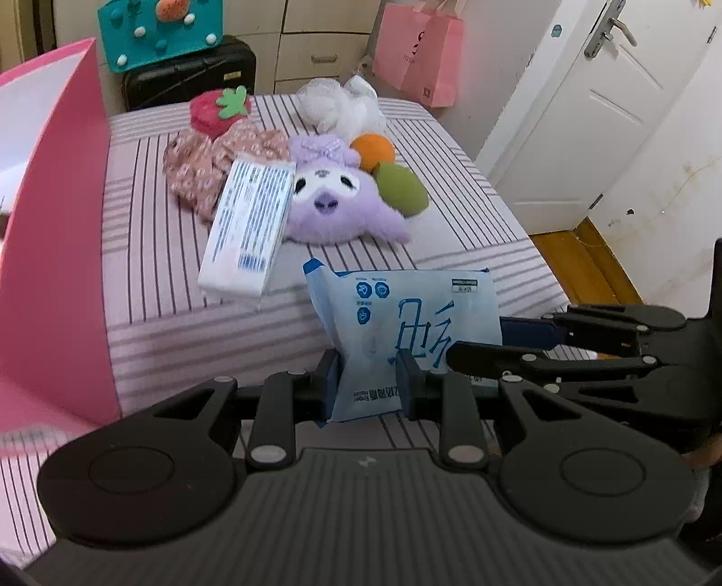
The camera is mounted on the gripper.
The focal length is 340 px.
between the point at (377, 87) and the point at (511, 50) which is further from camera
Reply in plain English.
The more distant is the point at (377, 87).
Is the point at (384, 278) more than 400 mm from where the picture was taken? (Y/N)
N
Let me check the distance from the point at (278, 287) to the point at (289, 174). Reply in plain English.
About 71 mm apart.
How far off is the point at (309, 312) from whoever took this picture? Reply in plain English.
Looks like 205 mm.
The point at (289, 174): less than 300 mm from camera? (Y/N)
Y
